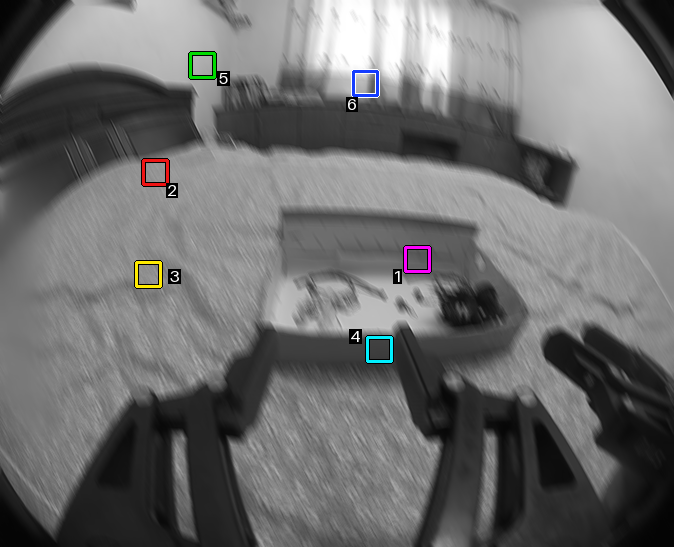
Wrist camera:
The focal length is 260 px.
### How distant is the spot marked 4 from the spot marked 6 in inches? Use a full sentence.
A string stretched from the spot marked 6 to the spot marked 4 would measure 103.5 inches.

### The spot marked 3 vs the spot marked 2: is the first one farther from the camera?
nope

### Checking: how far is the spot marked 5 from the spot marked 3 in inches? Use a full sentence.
The spot marked 5 and the spot marked 3 sit about 82.8 inches from each other.

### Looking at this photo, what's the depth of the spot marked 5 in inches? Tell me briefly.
The spot marked 5 sits 54.4 inches from the camera.

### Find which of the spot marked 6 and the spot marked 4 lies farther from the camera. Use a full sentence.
Of the pair the spot marked 6 and the spot marked 4, the one farther out is the spot marked 6.

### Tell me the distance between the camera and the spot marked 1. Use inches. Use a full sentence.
The spot marked 1 has a depth from the camera of 13.6 inches.

